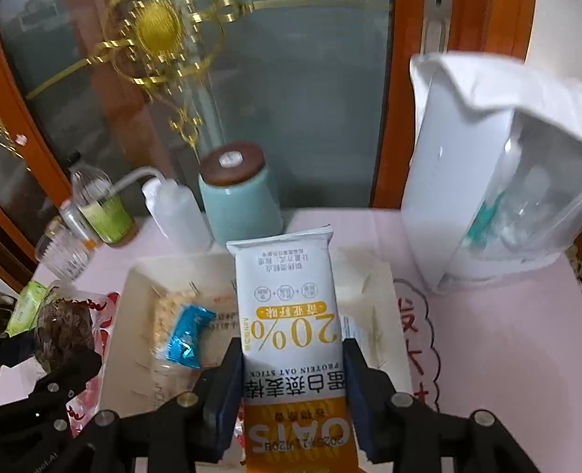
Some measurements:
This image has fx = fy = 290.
Input: From this vantage point, how far off is the spot at pixel (457, 52)?
(a) 26.6 cm (b) 38.4 cm
Output: a
Input: Is the spot at pixel (312, 374) at a shallower depth than the tray at (134, 286)?
(a) No (b) Yes
Output: b
Input: How far back from the lens is the spot at pixel (510, 243)?
(a) 18.0 cm (b) 12.0 cm (c) 26.9 cm (d) 8.0 cm
Output: c
Input: In the actual world, the tray at (134, 286) is how far from the spot at pixel (312, 374)?
(a) 30.6 cm (b) 20.1 cm (c) 13.1 cm
Output: a
Input: Could you figure out which of the spot at pixel (126, 163) and the spot at pixel (134, 74) is farther away?
(a) the spot at pixel (134, 74) (b) the spot at pixel (126, 163)
Output: b
Input: What is the depth value of the spot at pixel (70, 287)?
(a) 42.0 cm (b) 29.4 cm
Output: a
Input: What's the depth to the spot at pixel (537, 243)?
(a) 14.1 cm (b) 48.5 cm (c) 26.2 cm
Output: c
